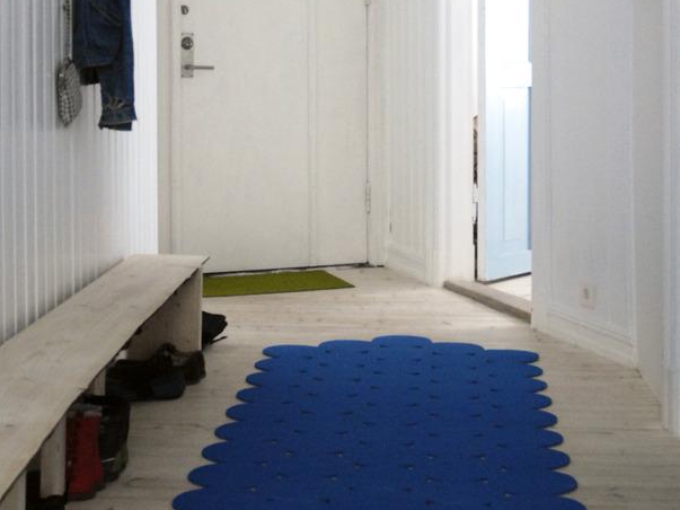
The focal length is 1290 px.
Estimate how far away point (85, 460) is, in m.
3.113
